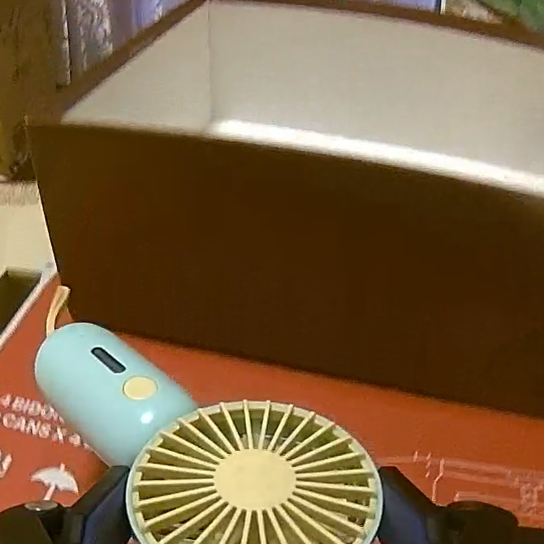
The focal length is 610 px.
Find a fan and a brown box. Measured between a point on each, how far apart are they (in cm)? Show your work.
Fan: pixel (254, 505), depth ≈ 13.0 cm
Brown box: pixel (416, 201), depth ≈ 21.4 cm
Gap in the image plane ≈ 10.4 cm
Depth gap = 21.4 - 13.0 = 8.4 cm
Distance = sqrt(gap in the image plane^2 + depth gap^2) = sqrt(10.4^2 + 8.4^2) = 13.4 cm
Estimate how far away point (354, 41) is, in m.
0.401
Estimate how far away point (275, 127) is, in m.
0.469
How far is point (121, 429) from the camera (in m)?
0.160
